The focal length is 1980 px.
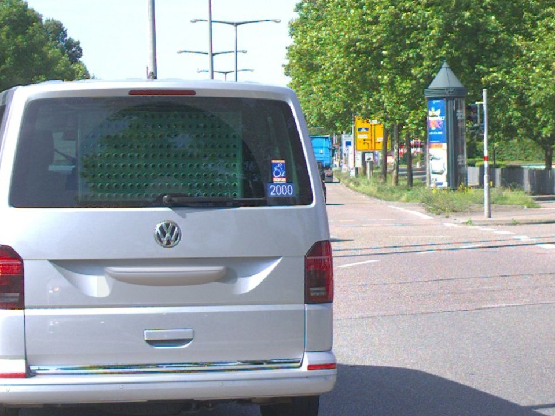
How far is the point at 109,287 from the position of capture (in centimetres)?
955

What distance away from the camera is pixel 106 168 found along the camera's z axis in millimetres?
9670

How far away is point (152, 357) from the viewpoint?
31.3 feet

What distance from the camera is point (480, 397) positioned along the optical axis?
12827 mm

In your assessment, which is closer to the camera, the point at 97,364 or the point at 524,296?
the point at 97,364

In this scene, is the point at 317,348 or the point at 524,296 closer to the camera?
the point at 317,348

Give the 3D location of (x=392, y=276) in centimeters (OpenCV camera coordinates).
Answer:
(144, 86, 2493)

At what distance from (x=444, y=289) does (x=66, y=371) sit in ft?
44.5

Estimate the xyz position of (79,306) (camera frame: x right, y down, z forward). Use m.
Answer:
(-0.95, 0.47, 9.52)

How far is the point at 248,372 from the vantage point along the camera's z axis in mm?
9656

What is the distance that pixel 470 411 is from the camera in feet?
39.9

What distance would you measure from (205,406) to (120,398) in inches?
16.0

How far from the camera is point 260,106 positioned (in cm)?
976

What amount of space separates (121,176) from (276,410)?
1364 mm

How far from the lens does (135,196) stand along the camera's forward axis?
9.77 m

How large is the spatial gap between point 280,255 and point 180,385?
79 cm

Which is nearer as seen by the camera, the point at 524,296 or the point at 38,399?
the point at 38,399

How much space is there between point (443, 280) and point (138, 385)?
14765 millimetres

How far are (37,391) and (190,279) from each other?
2.98 ft

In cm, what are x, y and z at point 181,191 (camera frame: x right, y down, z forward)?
(-46, -8, 954)

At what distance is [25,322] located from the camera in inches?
374
